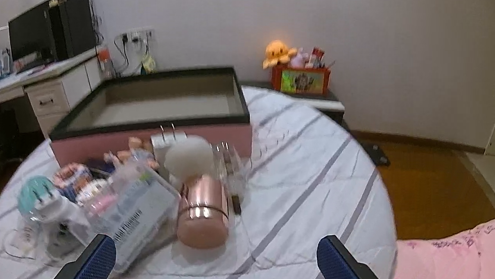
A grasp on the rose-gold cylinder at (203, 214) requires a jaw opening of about 0.041m.
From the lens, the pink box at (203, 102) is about 0.443m away.
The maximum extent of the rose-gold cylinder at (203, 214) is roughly 0.065m.
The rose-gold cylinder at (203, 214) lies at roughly 0.193m from the camera.
